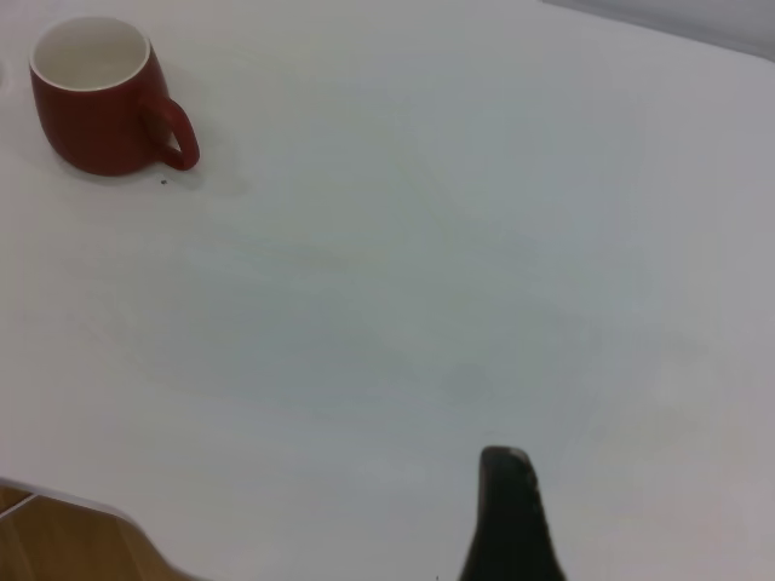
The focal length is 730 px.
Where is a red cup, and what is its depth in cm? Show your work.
Pixel: (109, 114)
Edge pixels: (46, 134), (162, 76)
Span in pixels = sqrt((162 - 46)^2 + (134 - 76)^2) = 130 px
Physical span: about 9.4 cm
Distance = focal length * physical span / span in pixels = 730 * 9.4 / 130 = 52.8 cm
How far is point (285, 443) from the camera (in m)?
0.474
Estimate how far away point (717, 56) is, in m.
0.703
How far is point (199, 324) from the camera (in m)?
0.512
